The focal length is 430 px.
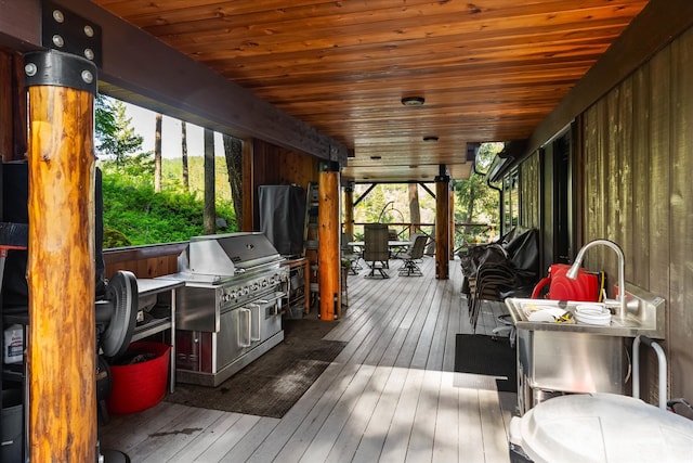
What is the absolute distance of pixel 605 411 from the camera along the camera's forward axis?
1.21 metres

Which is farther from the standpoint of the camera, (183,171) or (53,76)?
(183,171)

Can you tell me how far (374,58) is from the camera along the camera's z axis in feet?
8.70

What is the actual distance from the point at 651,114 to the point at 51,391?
2914 millimetres

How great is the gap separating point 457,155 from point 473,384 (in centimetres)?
460

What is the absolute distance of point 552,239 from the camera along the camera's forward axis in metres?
4.41

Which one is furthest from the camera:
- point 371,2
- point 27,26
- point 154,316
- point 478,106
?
point 478,106

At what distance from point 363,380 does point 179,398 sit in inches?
54.9

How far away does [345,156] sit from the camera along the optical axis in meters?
5.98

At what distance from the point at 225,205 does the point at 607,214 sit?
395 cm

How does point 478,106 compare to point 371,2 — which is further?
point 478,106

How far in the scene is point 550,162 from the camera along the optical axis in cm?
453

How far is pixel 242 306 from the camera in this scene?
3771 mm

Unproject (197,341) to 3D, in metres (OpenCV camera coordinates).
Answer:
(-1.18, 0.87, 3.40)

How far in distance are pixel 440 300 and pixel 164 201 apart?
4.28 m

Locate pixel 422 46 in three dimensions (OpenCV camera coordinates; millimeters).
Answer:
(443, -1073, 2486)

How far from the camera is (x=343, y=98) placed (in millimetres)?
3566

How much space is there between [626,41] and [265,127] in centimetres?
258

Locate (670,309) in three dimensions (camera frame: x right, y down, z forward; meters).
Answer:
(1.42, 0.34, 1.88)

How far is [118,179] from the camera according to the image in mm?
3607

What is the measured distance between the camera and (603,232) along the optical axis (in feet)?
9.39

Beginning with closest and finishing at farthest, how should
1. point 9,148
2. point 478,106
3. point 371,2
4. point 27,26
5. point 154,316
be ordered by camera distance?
point 27,26 → point 371,2 → point 9,148 → point 154,316 → point 478,106
